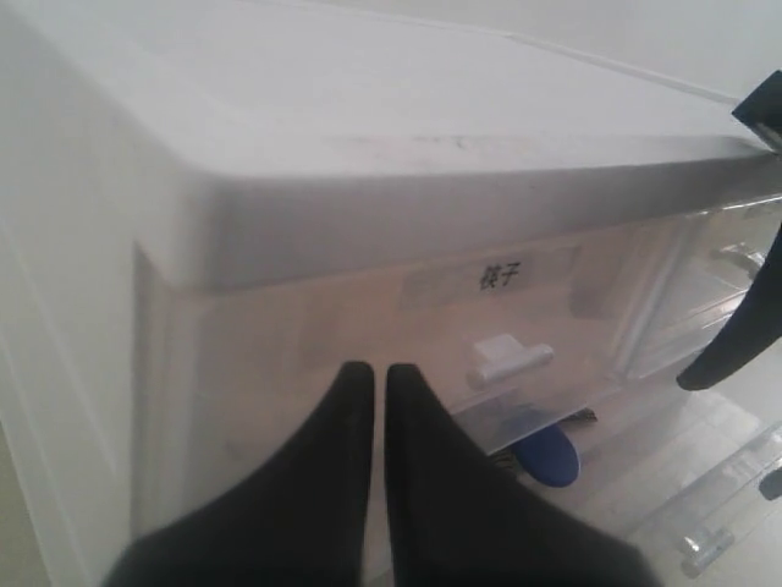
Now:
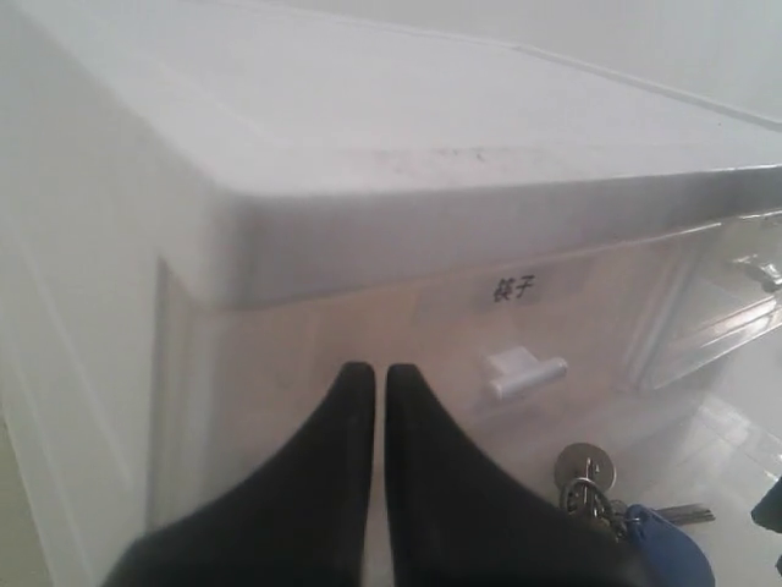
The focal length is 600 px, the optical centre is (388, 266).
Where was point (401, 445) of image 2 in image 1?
on the gripper
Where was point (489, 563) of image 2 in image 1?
on the gripper
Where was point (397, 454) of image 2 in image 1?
on the gripper
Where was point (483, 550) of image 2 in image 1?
on the gripper
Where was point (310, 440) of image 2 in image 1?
on the gripper
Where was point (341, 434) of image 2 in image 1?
on the gripper
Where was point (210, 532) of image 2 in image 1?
on the gripper
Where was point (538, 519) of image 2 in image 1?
on the gripper
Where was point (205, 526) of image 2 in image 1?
on the gripper
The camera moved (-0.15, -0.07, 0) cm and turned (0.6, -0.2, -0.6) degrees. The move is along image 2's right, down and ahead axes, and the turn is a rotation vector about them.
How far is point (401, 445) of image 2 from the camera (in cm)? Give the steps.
Match in image 1: it moves with the camera, so can't triangulate
Estimated depth ≈ 8.6 cm
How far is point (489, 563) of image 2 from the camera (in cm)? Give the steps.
Match in image 1: it moves with the camera, so can't triangulate
Estimated depth ≈ 5.3 cm
